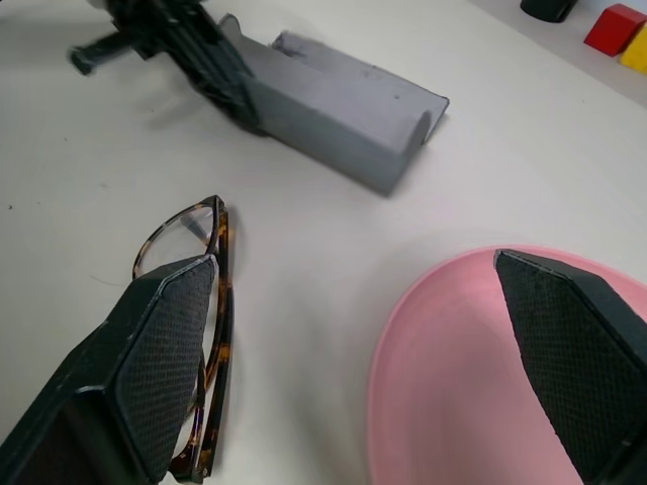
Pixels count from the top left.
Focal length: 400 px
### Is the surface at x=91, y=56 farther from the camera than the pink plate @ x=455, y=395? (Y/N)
Y

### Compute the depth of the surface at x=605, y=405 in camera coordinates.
About 0.064 m

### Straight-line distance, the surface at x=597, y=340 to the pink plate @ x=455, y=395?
About 0.120 m

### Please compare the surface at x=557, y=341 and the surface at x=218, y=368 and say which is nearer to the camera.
The surface at x=557, y=341

